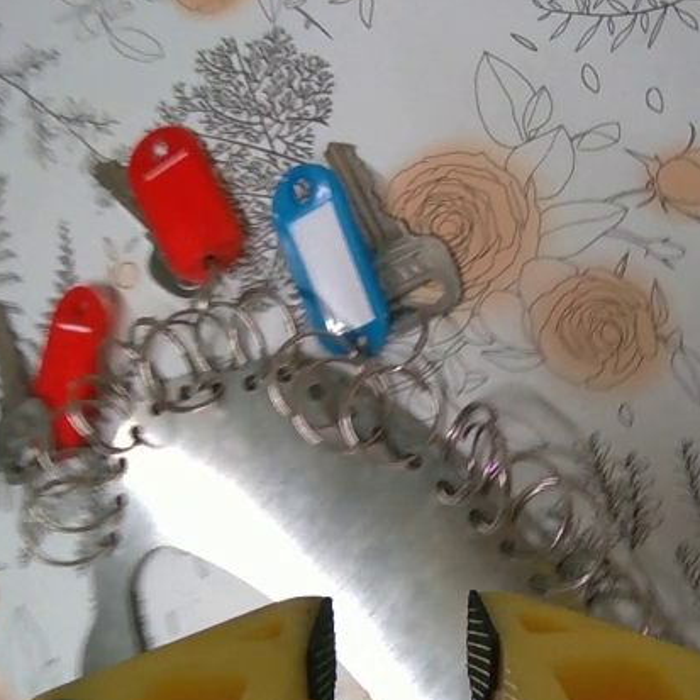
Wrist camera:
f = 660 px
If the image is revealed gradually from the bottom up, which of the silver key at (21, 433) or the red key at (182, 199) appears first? the silver key
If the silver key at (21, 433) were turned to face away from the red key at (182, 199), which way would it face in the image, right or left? left
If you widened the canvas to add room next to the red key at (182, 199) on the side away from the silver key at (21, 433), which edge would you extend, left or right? right
